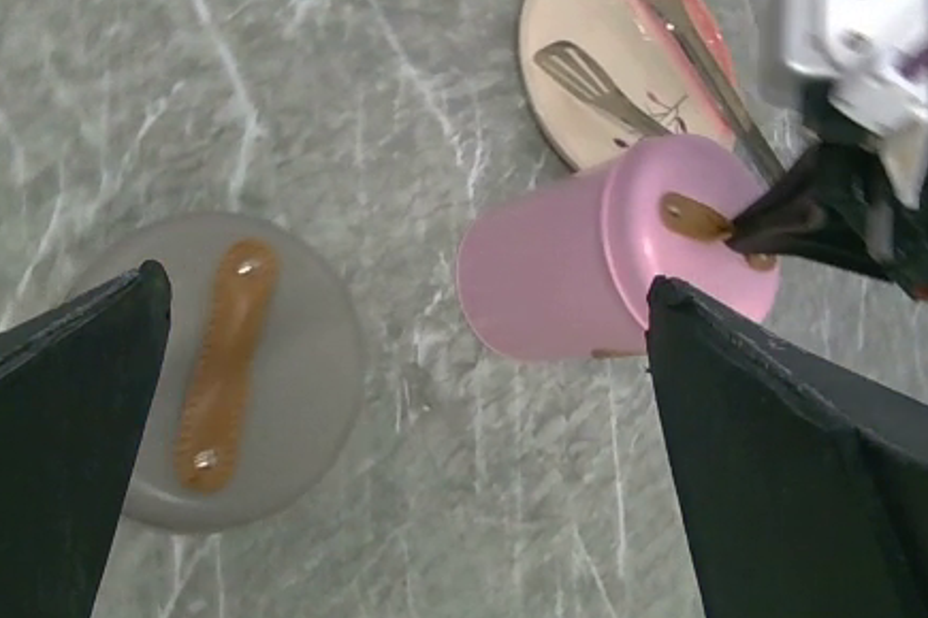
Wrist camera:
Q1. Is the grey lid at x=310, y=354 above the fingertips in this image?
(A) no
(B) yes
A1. (A)

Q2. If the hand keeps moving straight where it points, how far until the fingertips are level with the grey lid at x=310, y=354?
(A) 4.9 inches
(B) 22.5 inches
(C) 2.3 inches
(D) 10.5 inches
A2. (C)

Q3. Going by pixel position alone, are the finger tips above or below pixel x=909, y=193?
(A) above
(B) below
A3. (B)

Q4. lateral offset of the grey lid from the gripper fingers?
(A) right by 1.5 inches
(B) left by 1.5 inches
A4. (B)

